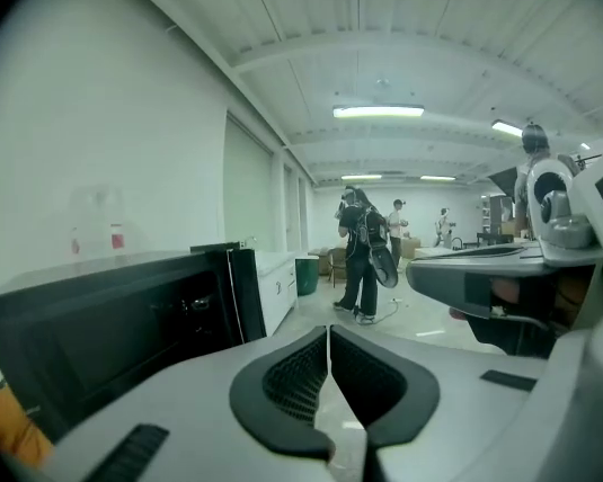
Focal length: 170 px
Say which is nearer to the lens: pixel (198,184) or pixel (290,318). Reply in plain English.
Out of pixel (198,184) and pixel (290,318), closest to the camera is pixel (198,184).
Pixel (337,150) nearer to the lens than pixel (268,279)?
no
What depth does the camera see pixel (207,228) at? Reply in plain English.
The camera depth at pixel (207,228) is 1.39 metres.
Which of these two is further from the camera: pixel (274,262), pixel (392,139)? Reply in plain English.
Of pixel (274,262) and pixel (392,139), the one sitting further away is pixel (392,139).
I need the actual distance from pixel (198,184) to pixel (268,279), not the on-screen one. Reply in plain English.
A straight line from pixel (198,184) to pixel (268,279) would be 0.99 metres long.
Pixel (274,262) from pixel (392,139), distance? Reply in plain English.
In the real scene, pixel (274,262) and pixel (392,139) are separated by 2.83 metres, point to point.
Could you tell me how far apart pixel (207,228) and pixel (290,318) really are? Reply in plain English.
Pixel (207,228) and pixel (290,318) sit about 1.34 metres from each other.
